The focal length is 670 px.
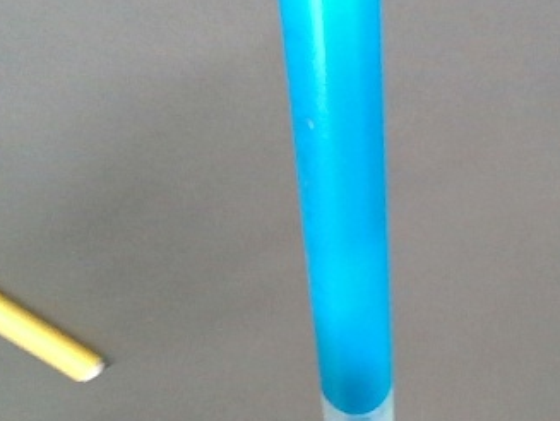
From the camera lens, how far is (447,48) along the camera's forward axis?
349mm

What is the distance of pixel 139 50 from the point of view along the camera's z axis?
361mm

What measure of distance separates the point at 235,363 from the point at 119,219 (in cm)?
13.2

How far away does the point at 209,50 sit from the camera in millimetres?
359

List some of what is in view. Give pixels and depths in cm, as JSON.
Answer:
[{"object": "blue marker", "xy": [334, 148], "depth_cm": 10.5}]

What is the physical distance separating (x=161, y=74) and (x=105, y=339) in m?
0.192

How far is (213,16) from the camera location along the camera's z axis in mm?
349

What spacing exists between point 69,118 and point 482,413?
352mm

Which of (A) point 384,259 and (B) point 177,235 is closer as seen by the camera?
(A) point 384,259

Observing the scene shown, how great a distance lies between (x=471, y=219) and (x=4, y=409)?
35.7 centimetres

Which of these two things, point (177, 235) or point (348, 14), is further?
point (177, 235)

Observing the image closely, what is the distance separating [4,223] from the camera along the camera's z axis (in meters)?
0.418

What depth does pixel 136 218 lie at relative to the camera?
0.412 meters

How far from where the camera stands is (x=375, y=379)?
0.134 meters

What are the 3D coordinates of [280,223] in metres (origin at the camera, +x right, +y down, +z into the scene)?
(0.001, 0.008, 0.408)

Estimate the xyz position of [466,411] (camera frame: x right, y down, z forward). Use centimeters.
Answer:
(14.3, 15.5, 48.7)

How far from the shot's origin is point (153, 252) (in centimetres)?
42.4
